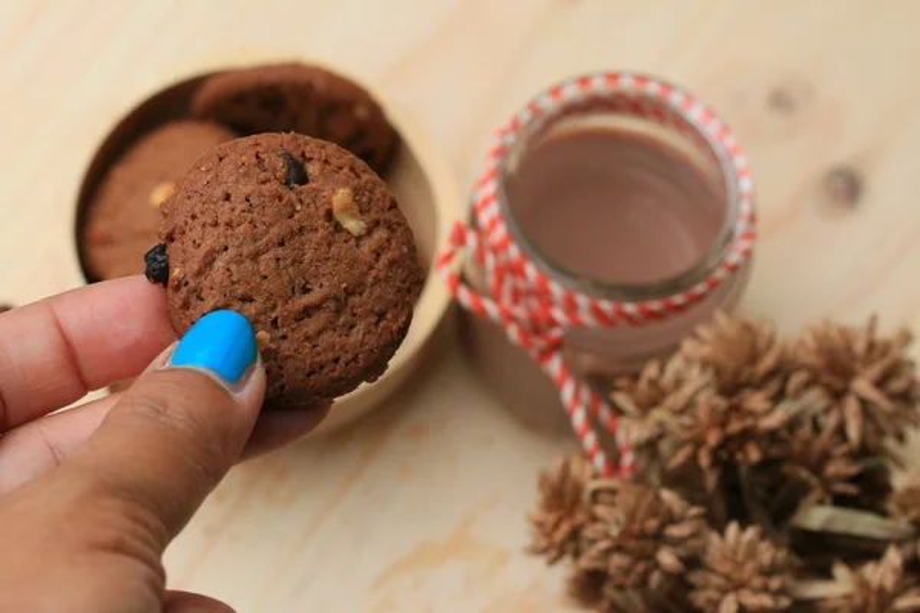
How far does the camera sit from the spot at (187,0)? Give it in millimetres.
401

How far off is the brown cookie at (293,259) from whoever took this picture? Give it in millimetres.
274

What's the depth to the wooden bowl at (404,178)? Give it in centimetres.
36.2

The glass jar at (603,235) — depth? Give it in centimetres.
35.6

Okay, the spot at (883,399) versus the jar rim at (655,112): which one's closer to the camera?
spot at (883,399)

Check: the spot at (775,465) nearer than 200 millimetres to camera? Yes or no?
No.

